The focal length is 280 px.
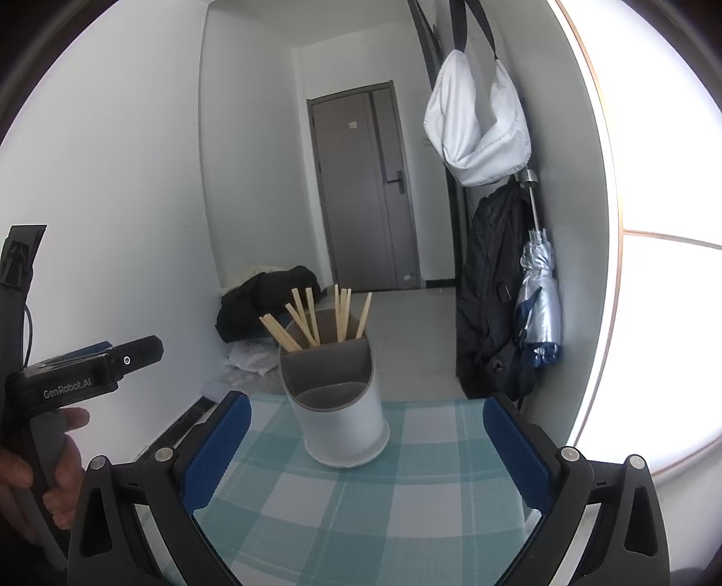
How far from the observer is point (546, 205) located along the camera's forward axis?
38.4 centimetres

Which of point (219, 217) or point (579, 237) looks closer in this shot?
point (579, 237)

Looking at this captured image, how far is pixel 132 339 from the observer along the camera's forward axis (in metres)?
0.765

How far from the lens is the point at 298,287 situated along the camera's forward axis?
1337 mm

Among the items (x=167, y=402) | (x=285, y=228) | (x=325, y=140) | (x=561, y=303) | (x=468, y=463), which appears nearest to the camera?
(x=468, y=463)

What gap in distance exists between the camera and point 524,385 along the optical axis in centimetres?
47.9

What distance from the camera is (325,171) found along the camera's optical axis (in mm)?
2351

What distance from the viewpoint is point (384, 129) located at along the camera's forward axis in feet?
6.837

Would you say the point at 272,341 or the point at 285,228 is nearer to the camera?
the point at 272,341

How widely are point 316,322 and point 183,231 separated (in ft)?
3.585

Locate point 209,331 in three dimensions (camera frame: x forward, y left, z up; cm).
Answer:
(118.4, 77.0, -8.9)

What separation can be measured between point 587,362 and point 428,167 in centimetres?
228.4

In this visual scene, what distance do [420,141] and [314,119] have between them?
104.2 centimetres

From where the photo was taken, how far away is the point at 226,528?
213 millimetres

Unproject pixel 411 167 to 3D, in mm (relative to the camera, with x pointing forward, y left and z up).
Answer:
(2175, -374, 1266)

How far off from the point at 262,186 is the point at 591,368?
1.958 meters

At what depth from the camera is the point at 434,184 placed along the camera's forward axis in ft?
7.154

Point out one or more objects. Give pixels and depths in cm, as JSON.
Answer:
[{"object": "chopsticks", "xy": [312, 322], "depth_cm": 35.0}]
